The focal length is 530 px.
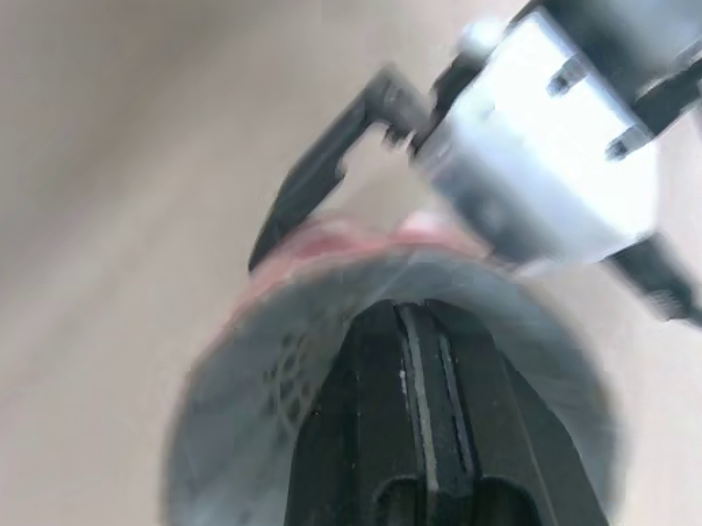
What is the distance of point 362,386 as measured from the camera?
0.216 ft

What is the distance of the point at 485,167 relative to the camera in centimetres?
10.1

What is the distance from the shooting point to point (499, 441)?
0.060 meters

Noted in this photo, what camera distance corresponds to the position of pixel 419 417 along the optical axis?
6.2cm

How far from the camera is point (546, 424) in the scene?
6.4cm

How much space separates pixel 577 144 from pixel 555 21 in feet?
0.198

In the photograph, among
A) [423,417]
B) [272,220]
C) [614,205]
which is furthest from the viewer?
[272,220]

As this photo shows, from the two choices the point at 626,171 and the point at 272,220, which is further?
the point at 272,220

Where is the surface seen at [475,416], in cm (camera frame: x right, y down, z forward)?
(1.5, 1.8, 6.2)

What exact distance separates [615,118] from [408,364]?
7.7 centimetres

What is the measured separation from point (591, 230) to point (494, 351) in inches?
1.49

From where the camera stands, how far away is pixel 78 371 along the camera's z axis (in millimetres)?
189

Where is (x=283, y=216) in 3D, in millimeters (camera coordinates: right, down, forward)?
(-23, -15, 179)

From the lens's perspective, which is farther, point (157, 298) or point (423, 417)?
point (157, 298)

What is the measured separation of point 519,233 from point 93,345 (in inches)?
6.19

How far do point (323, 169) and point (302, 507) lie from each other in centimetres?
13.0

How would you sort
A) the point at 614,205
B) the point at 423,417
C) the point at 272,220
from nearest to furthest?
the point at 423,417
the point at 614,205
the point at 272,220

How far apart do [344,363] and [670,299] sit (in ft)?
0.290

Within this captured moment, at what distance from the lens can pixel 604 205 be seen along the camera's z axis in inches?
3.82

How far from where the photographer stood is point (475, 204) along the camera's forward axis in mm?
105

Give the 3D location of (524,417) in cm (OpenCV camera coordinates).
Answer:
(2.1, 1.9, 6.4)

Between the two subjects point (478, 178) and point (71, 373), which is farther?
point (71, 373)

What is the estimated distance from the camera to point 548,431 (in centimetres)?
6.3
